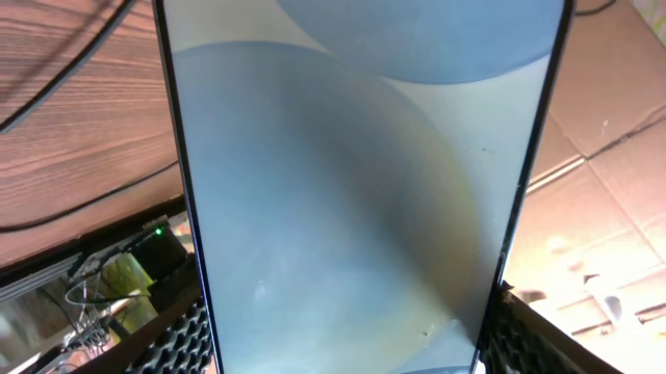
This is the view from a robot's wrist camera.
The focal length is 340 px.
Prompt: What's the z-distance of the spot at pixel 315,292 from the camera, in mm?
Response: 86 millimetres

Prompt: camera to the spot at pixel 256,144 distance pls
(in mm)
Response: 72 millimetres

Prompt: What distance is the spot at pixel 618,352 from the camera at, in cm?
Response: 84.5 centimetres

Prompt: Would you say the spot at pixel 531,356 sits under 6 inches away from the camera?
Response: yes

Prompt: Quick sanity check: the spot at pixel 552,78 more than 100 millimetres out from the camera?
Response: no

